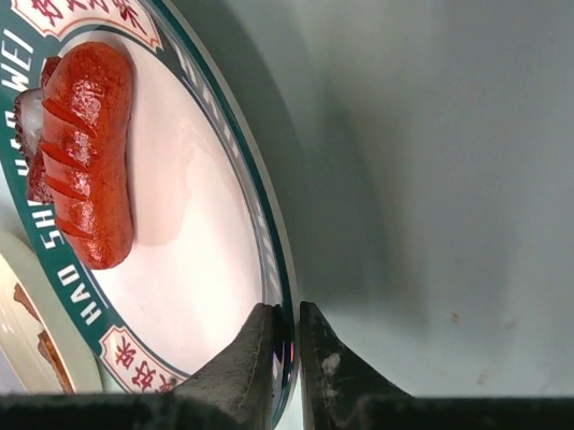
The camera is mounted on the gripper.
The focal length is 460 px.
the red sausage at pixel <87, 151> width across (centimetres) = 3
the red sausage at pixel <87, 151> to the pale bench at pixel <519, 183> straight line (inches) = 5
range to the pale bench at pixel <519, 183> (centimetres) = 9
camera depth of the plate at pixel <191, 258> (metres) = 0.18
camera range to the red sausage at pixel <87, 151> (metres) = 0.16
